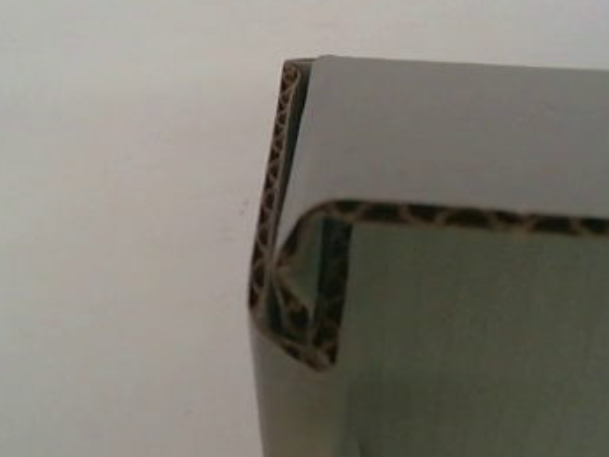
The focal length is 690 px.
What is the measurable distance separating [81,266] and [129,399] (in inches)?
1.97

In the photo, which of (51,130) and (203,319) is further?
(51,130)

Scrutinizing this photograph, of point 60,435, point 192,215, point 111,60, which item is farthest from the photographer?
point 111,60

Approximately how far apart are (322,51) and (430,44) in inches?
1.79

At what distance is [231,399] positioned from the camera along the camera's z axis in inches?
8.38

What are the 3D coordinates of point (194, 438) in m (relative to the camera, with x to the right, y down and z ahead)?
(-0.033, 0.064, 0.207)

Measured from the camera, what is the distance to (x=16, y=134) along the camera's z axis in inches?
10.11

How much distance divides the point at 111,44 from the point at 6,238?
9.3 cm

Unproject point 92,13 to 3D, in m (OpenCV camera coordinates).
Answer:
(-0.087, -0.088, 0.289)

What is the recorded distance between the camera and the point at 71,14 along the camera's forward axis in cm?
28.8

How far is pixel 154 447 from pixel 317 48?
0.17m

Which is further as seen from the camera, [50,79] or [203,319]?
[50,79]

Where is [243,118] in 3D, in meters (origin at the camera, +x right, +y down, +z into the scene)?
(-0.023, -0.042, 0.267)

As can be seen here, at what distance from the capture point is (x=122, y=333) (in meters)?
0.22

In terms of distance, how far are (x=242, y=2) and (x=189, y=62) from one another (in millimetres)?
39

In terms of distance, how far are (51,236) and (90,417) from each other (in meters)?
0.07

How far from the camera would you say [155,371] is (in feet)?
0.71

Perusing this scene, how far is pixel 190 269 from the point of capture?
234mm

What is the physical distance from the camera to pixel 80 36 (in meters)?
0.28

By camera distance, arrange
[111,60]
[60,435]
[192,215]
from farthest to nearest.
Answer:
[111,60] > [192,215] > [60,435]

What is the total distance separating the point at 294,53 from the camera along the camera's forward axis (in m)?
0.28

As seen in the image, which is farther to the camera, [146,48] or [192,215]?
[146,48]

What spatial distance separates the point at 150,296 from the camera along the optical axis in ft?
0.75
